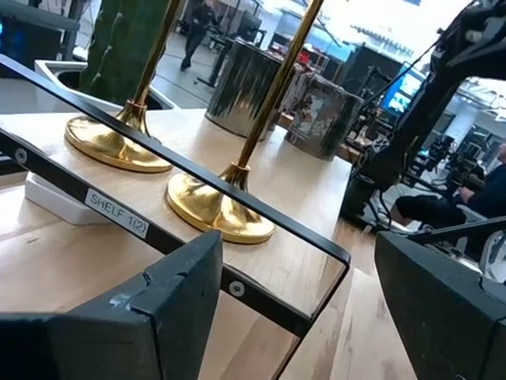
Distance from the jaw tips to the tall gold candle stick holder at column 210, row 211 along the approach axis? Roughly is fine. 0.07 m
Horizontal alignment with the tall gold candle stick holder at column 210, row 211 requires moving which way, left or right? Left
